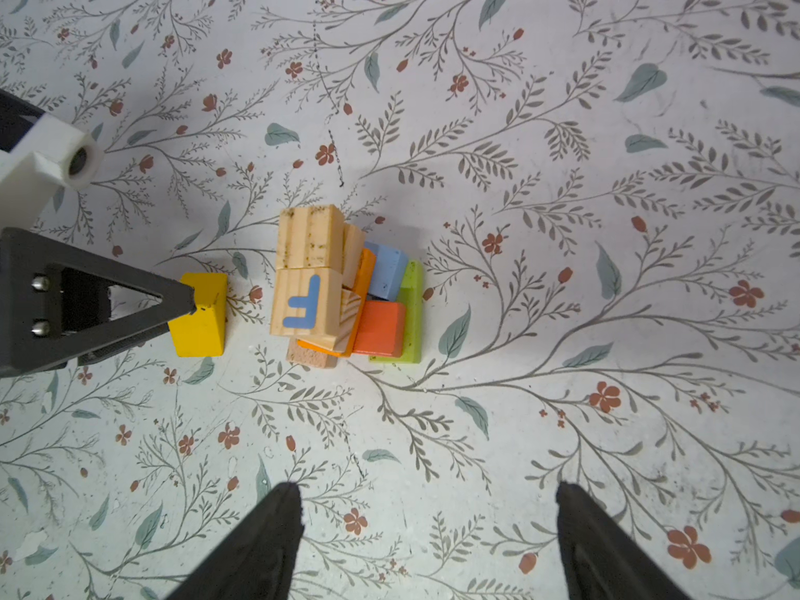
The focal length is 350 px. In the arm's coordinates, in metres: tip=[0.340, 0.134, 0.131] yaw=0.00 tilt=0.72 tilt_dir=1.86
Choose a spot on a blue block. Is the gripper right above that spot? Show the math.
Blue block: at (387, 271)
Where the gripper would land: (475, 440)
Error right in the image ≈ -0.044 m
Error up in the image ≈ 0.091 m
Image right, in the arm's axes = (cos(yaw), sin(yaw)) = (cos(0.00), sin(0.00)) = (1.000, 0.000)
Image up, in the arm's axes = (-sin(yaw), cos(yaw)) = (0.000, 1.000)
Move = error right · image right + error up · image up = -0.044 · (1.000, 0.000) + 0.091 · (0.000, 1.000) = (-0.044, 0.091) m
New position = tip + move = (0.340, 0.134) + (-0.044, 0.091) = (0.296, 0.225) m
Length of the move = √((-0.044)² + 0.091²) = 0.101 m
Lined up (within 0.02 m)? 0.101 ≥ 0.02, so no
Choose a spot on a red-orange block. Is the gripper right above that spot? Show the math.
Red-orange block: at (380, 326)
Where the gripper would land: (475, 440)
Error right in the image ≈ -0.047 m
Error up in the image ≈ 0.061 m
Image right, in the arm's axes = (cos(yaw), sin(yaw)) = (cos(0.00), sin(0.00)) = (1.000, 0.000)
Image up, in the arm's axes = (-sin(yaw), cos(yaw)) = (0.000, 1.000)
Move = error right · image right + error up · image up = -0.047 · (1.000, 0.000) + 0.061 · (0.000, 1.000) = (-0.047, 0.061) m
New position = tip + move = (0.340, 0.134) + (-0.047, 0.061) = (0.293, 0.195) m
Length of the move = √((-0.047)² + 0.061²) = 0.077 m
Lined up (within 0.02 m)? 0.077 ≥ 0.02, so no
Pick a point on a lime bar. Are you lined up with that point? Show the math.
Lime bar: at (411, 308)
Where the gripper would land: (475, 440)
Error right in the image ≈ -0.035 m
Error up in the image ≈ 0.074 m
Image right, in the arm's axes = (cos(yaw), sin(yaw)) = (cos(0.00), sin(0.00)) = (1.000, 0.000)
Image up, in the arm's axes = (-sin(yaw), cos(yaw)) = (0.000, 1.000)
Move = error right · image right + error up · image up = -0.035 · (1.000, 0.000) + 0.074 · (0.000, 1.000) = (-0.035, 0.074) m
New position = tip + move = (0.340, 0.134) + (-0.035, 0.074) = (0.305, 0.208) m
Length of the move = √((-0.035)² + 0.074²) = 0.082 m
Lined up (within 0.02 m)? 0.082 ≥ 0.02, so no
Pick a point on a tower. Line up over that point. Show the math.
Tower: at (310, 282)
Where the gripper would land: (475, 440)
Error right in the image ≈ -0.066 m
Error up in the image ≈ 0.075 m
Image right, in the arm's axes = (cos(yaw), sin(yaw)) = (cos(0.00), sin(0.00)) = (1.000, 0.000)
Image up, in the arm's axes = (-sin(yaw), cos(yaw)) = (0.000, 1.000)
Move = error right · image right + error up · image up = -0.066 · (1.000, 0.000) + 0.075 · (0.000, 1.000) = (-0.066, 0.075) m
New position = tip + move = (0.340, 0.134) + (-0.066, 0.075) = (0.274, 0.209) m
Length of the move = √((-0.066)² + 0.075²) = 0.100 m
Already lined up (within 0.02 m)? 0.100 ≥ 0.02, so no
